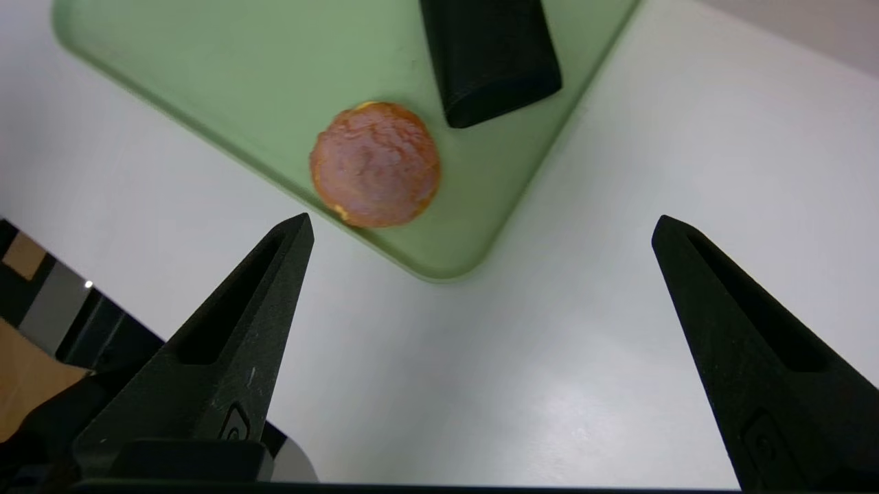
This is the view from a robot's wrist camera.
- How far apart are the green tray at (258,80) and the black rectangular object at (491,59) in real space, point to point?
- 0.169 m
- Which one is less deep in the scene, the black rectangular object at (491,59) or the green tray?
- The black rectangular object
